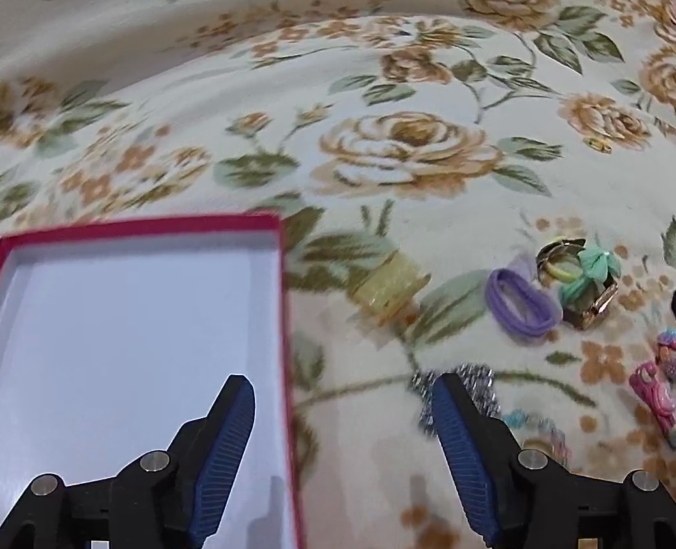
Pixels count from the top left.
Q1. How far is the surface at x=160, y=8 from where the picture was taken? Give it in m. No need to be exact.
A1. I'd estimate 0.33 m.

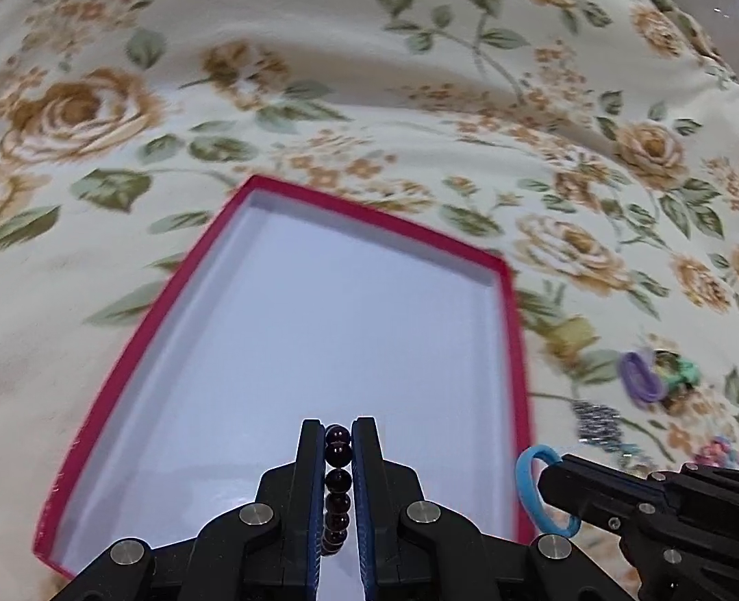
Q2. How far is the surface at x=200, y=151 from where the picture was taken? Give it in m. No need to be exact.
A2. I'd estimate 0.38 m.

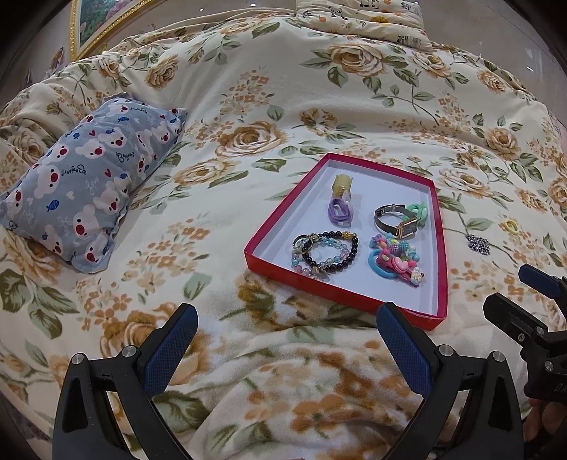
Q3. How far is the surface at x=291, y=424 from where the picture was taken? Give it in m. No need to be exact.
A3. I'd estimate 0.12 m.

